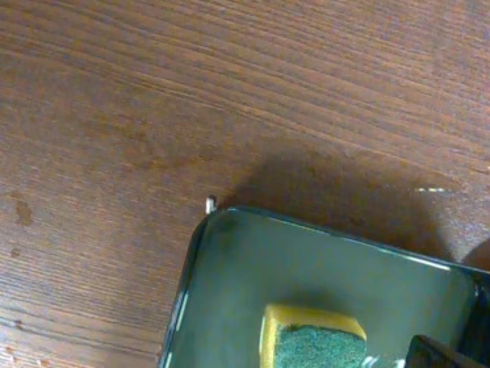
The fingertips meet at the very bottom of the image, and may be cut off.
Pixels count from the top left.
Left or right: which way must the jaws travel to line up with the sponge seen at (311, 343)? Right.
Does the TCP fall short of the sponge seen at (311, 343) after 17 centimeters along its heading? Reply YES or NO. NO.
